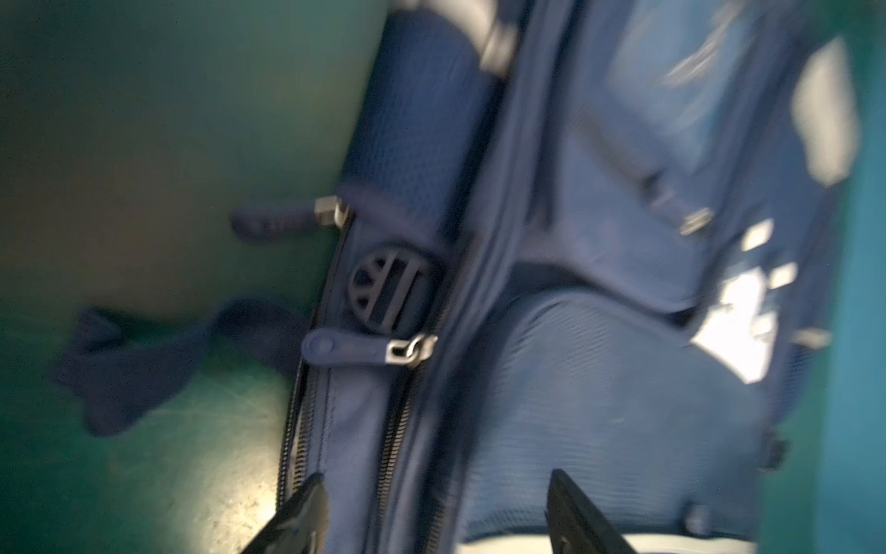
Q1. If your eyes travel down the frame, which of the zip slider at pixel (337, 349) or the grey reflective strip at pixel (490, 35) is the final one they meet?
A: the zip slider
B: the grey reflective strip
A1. A

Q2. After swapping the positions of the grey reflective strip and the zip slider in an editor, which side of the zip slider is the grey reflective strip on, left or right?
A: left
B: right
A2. A

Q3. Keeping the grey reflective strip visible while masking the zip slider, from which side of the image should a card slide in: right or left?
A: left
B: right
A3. A

